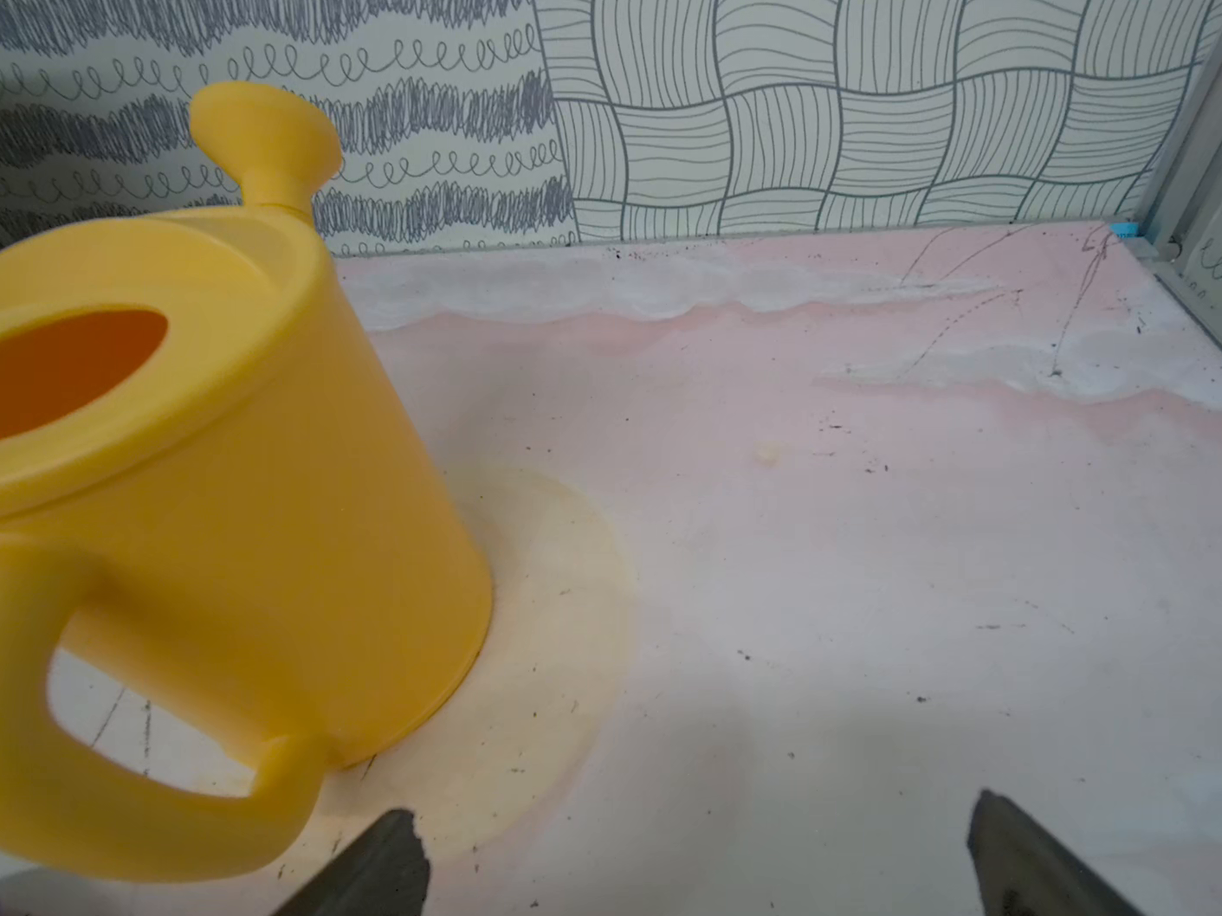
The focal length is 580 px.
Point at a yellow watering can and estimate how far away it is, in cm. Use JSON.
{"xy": [152, 471], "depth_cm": 10.0}
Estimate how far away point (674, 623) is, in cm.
20.3
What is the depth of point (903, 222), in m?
0.404
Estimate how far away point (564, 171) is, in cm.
38.3
